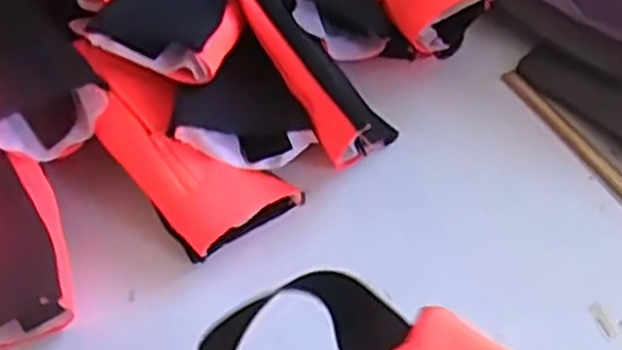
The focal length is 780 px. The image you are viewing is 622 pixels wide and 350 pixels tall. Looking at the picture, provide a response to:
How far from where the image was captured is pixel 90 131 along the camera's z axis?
0.630 metres

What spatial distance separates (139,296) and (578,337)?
1.084 feet

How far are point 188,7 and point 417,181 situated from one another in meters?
0.234

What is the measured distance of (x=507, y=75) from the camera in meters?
0.729

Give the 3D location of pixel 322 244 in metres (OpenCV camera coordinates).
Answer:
(0.011, 0.056, 0.621)

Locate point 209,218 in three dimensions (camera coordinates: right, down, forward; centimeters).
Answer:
(-7.7, 3.4, 61.1)

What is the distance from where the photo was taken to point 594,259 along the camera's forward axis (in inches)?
23.27

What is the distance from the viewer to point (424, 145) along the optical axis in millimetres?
679

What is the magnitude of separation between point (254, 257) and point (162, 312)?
8.0 centimetres

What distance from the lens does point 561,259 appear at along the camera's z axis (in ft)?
1.944

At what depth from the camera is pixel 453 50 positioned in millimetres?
727

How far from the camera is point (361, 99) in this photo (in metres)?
0.702

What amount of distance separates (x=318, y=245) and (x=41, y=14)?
28.9 centimetres

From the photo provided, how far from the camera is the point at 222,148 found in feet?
2.073

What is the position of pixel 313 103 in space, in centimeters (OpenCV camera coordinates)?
(0.4, -5.6, 63.2)

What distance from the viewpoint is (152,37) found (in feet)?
2.071
